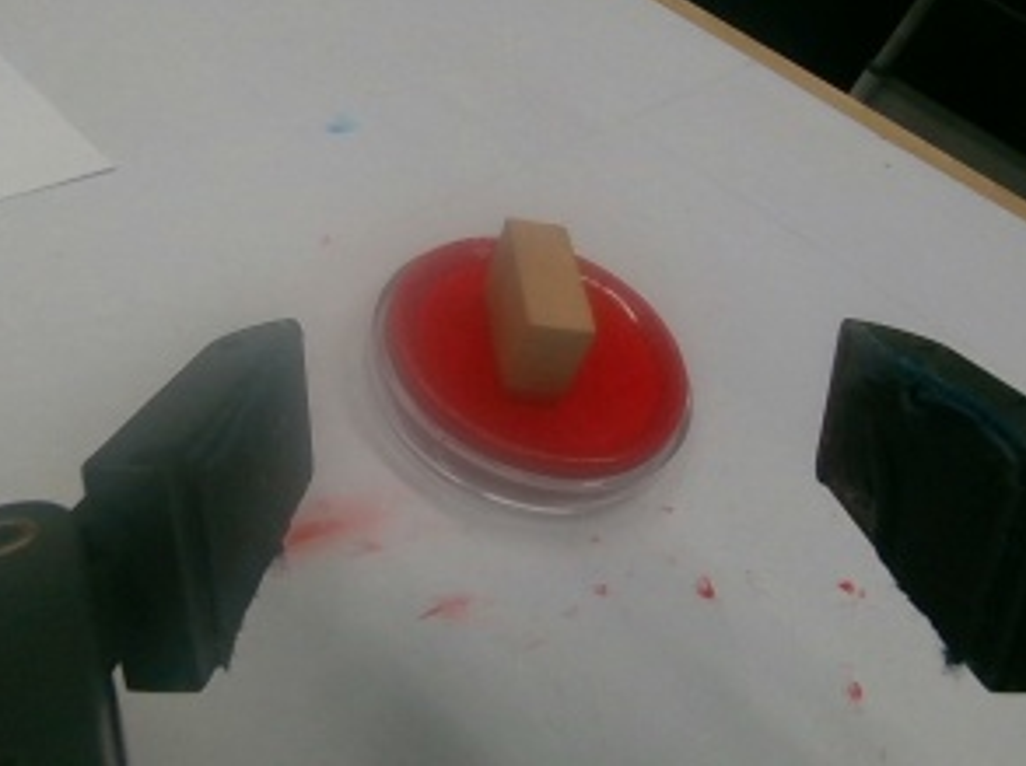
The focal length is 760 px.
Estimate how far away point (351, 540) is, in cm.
14.9
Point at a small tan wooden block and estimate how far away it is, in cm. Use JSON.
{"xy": [537, 288], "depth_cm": 15.9}
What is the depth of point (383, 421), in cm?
17.2
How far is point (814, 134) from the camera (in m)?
0.369
